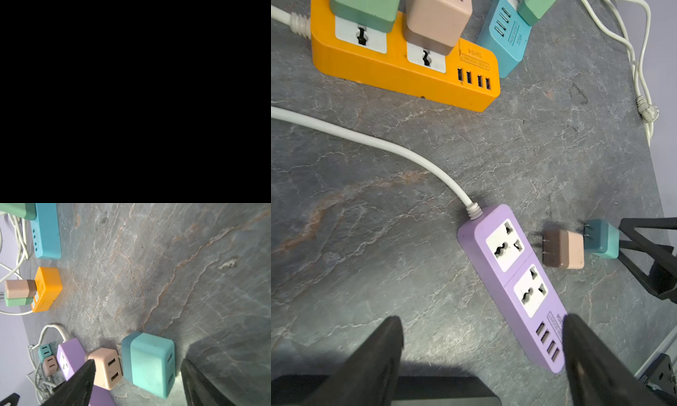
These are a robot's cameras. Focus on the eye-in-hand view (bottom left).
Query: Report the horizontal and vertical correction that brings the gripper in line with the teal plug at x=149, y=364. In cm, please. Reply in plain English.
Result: The gripper is lined up with the teal plug at x=149, y=364 once it moves 1.1 cm to the right and 0.3 cm up.
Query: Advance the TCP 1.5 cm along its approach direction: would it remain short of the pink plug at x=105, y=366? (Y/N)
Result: Y.
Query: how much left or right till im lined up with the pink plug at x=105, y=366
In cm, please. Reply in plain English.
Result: The lateral move that lines the hand up with the pink plug at x=105, y=366 is 3.7 cm to the left.
